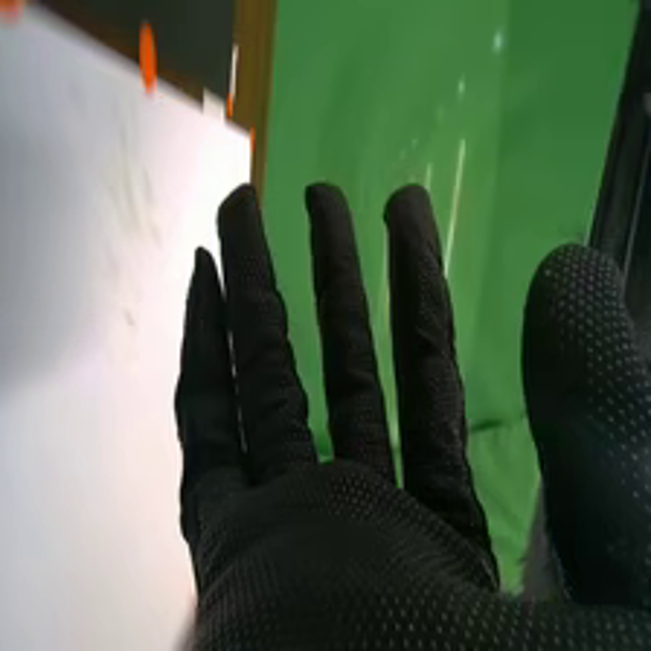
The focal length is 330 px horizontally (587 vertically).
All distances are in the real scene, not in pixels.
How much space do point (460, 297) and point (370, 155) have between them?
47.6cm

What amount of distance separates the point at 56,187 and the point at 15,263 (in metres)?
0.02

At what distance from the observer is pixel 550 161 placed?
1.23 m

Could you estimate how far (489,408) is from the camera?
1321 millimetres

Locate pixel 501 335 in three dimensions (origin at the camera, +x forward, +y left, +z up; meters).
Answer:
(1.303, -0.688, -0.029)

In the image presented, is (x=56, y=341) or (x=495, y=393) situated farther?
(x=495, y=393)

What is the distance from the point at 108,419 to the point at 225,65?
0.20m

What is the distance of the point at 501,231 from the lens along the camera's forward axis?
127.1 cm

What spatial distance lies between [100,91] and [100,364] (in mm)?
83

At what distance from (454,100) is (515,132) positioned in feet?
0.80

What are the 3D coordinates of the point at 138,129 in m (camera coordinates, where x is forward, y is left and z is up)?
(0.192, 0.113, 0.064)

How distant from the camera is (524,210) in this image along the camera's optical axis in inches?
49.43

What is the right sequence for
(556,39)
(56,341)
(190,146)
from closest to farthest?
(56,341), (190,146), (556,39)

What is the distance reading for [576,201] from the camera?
4.066ft

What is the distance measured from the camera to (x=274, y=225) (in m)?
1.31

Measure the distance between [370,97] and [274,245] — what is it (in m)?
0.49

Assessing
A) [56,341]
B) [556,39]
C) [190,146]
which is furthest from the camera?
[556,39]

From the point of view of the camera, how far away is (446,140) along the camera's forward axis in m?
1.25

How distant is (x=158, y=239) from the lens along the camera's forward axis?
0.22 metres

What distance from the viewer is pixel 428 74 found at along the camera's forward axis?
1.22 meters

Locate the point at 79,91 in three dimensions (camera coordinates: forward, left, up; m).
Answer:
(0.152, 0.116, 0.061)

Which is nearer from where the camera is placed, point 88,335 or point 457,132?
point 88,335

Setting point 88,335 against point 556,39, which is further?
point 556,39
